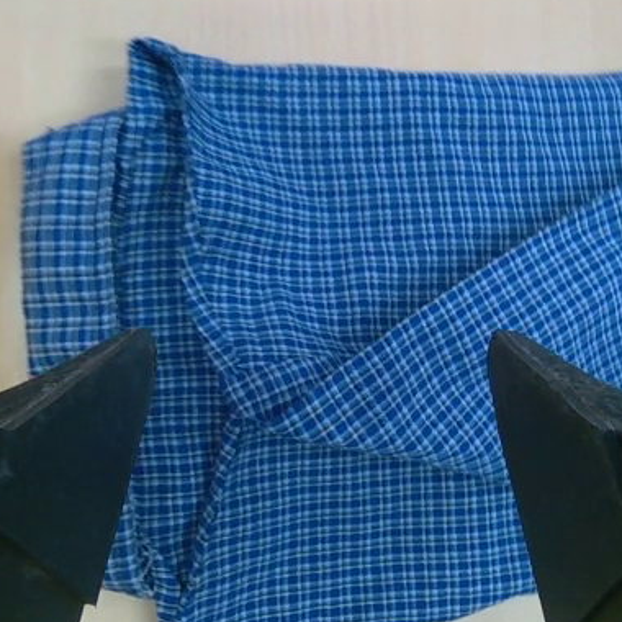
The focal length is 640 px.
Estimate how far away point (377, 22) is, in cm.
29.9
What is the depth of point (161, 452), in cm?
24.6
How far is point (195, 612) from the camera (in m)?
0.239
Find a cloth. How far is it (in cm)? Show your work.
Location: (324, 234)
Edge pixels: (442, 74), (442, 619)
Span in pixels = 619 - 74 = 545 px
True span ≈ 23.7 cm
Distance = focal length * true span / span in pixels = 640 * 23.7 / 545 = 27.8 cm
